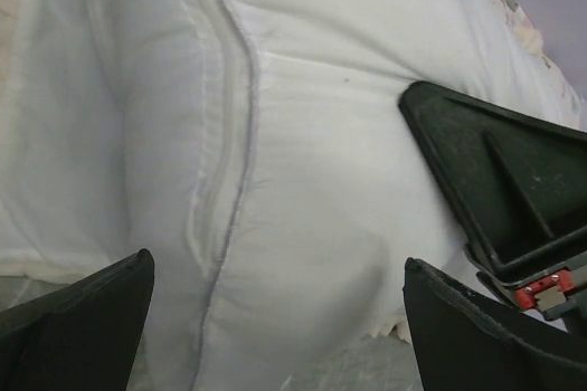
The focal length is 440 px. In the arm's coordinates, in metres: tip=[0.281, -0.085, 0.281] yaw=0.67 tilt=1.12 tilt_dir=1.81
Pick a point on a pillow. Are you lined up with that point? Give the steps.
Pillow: pixel (198, 101)
Going straight down, the gripper lands at: (262, 263)
Gap right in the image ≈ -0.021 m
Gap up in the image ≈ 0.057 m
Image right, in the arm's axes = (cos(yaw), sin(yaw)) = (cos(0.67), sin(0.67)) = (0.784, 0.621)
Image up, in the arm's axes = (-sin(yaw), cos(yaw)) = (-0.621, 0.784)
Move = gap right * image right + gap up * image up = -0.021 * (0.784, 0.621) + 0.057 * (-0.621, 0.784) = (-0.052, 0.032) m
Goal = tip + move = (0.281, -0.085) + (-0.052, 0.032) = (0.229, -0.053) m
Distance to move = sqrt((-0.052)^2 + 0.032^2) = 0.061 m
Lined up (within 0.02 m)? 0.061 >= 0.02, so no
